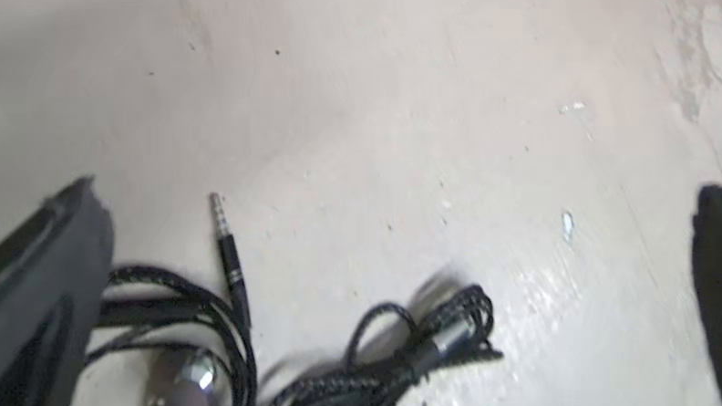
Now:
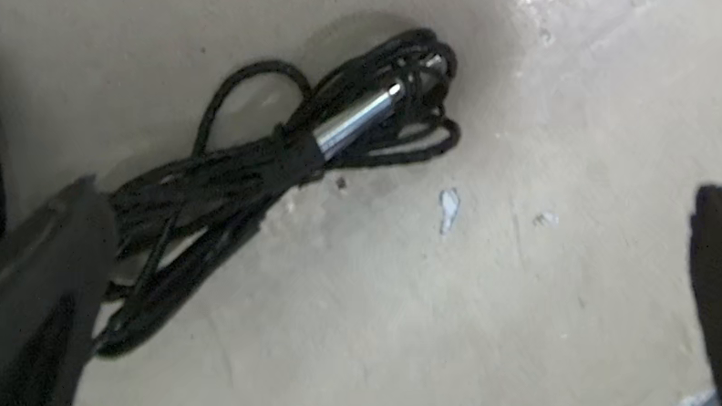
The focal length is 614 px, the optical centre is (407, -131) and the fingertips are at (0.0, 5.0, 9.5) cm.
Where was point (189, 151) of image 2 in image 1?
[344, 363]
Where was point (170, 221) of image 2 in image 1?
out of view
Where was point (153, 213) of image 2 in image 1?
[325, 402]
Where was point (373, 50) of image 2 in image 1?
[450, 299]
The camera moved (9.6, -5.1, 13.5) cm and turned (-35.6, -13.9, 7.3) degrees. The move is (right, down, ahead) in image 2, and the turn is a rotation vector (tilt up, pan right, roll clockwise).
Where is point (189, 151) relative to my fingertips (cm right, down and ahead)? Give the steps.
In image 1: (344, 363)
Lens distortion: small
Without the rotation = (344, 363) rotated by (35.6, 13.9, -7.3) degrees = (524, -100)
Parallax in x = 524 − 189 = 335 px
Pixels from centre = 524 − 407 = 117 px
Depth = (focal length × move right − pixels from centre × move ahead) ÷ parallax = (614 × 9.6 − 117 × 13.5) ÷ 335 = (5894.4 − 1579.5) ÷ 335 = 4314.9 ÷ 335 = 12.9 cm
Right of the camera ≈ -4.6 cm
Down from the camera ≈ 5.6 cm
Offset = (right, down, depth) − fingertips = (-4.6, 5.6, 12.9) − (0.0, 5.0, 9.5) = (-4.6, 0.6, 3.4) cm
Between the fingers? no
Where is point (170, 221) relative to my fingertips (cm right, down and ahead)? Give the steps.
In image 1: out of view, so can't triangulate
Depth ≈ 12.4 cm
Right of the camera ≈ -4.8 cm
Down from the camera ≈ 6.7 cm
Offset = (right, down, depth) − fingertips = (-4.8, 6.7, 12.4) − (0.0, 5.0, 9.5) = (-4.8, 1.7, 2.9) cm
Between the fingers? no
